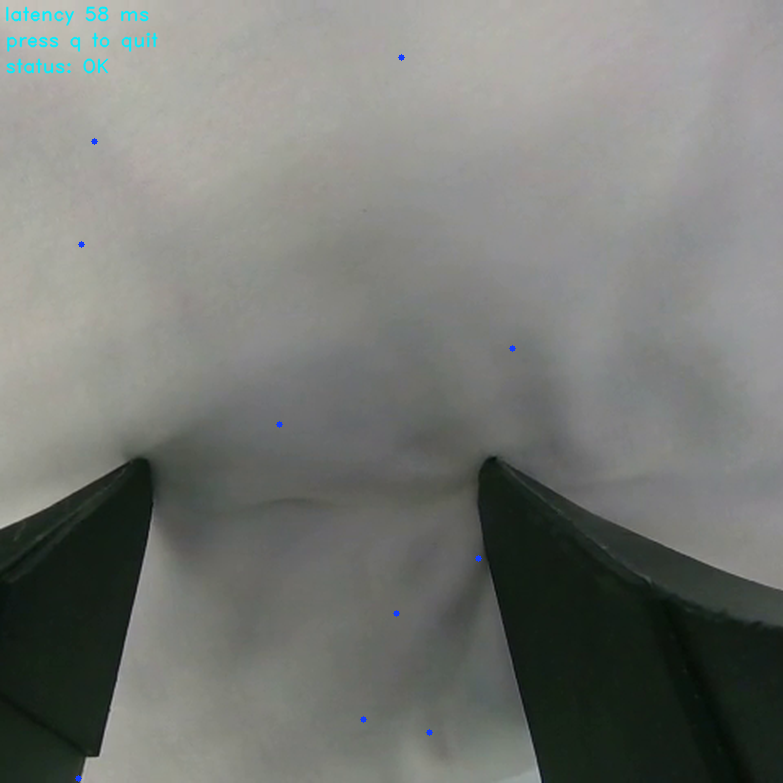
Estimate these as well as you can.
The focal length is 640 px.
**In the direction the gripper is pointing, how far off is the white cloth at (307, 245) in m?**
0.036m

